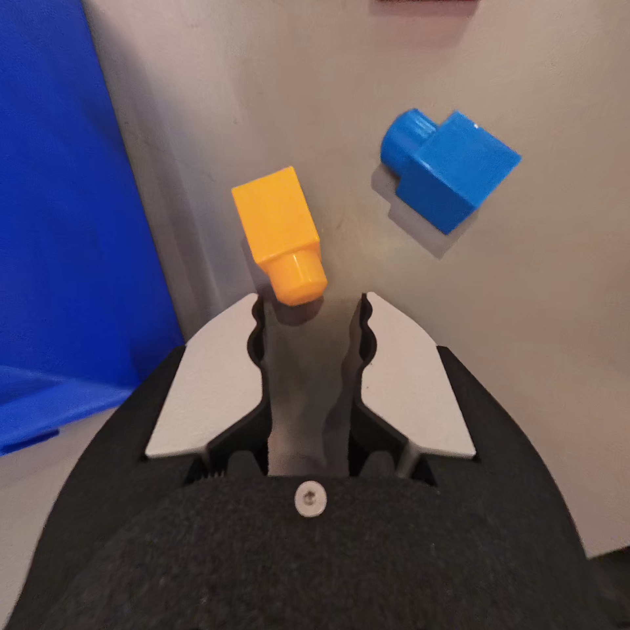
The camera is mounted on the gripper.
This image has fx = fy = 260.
Question: Camera-to-point at (x=177, y=171) range?
Answer: 6.3 in

Question: What depth does the camera see the point at (x=618, y=443) at?
Answer: 5.2 in

Question: Which of the point at (x=268, y=336) or the point at (x=211, y=418) is the shorter distance from the camera?
Answer: the point at (x=211, y=418)

Question: Can you tell how far the point at (x=535, y=243) is from the camera?
Answer: 5.7 in

